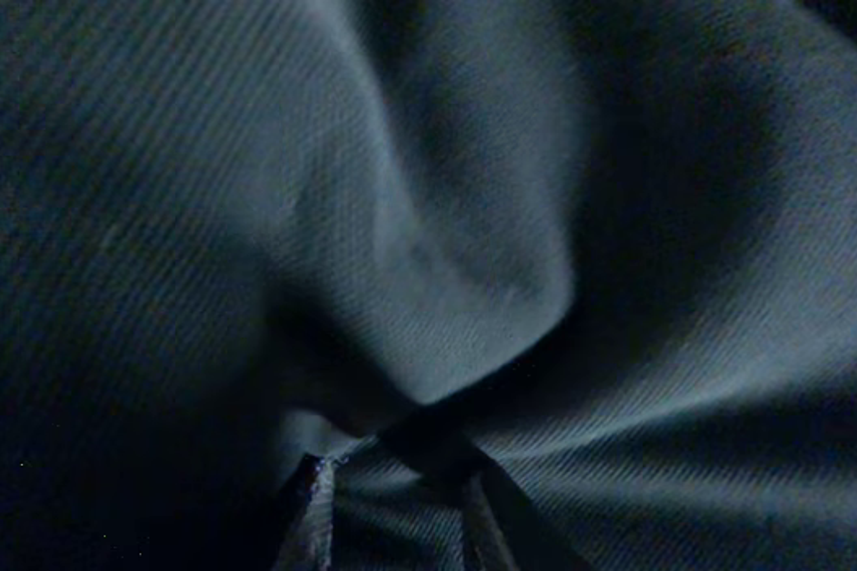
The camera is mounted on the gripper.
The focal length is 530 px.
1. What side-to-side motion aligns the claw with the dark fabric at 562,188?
Right by 33 millimetres.
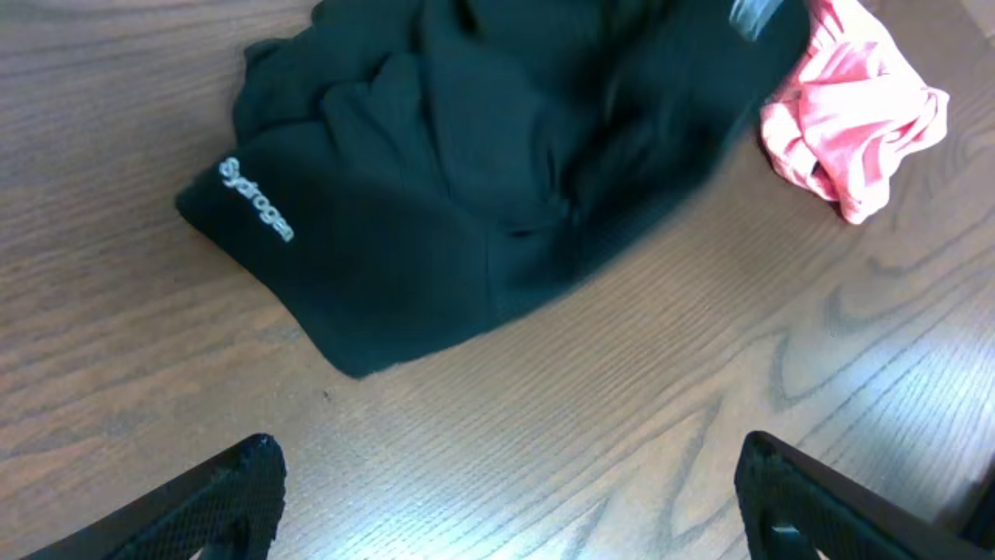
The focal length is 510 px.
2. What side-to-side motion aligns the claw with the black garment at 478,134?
Left by 15 millimetres.
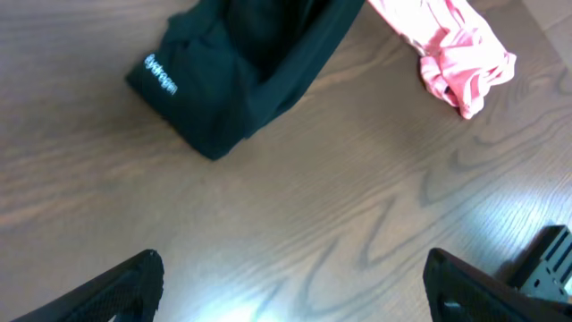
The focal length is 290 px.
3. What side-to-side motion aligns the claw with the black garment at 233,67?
Left by 62 millimetres.
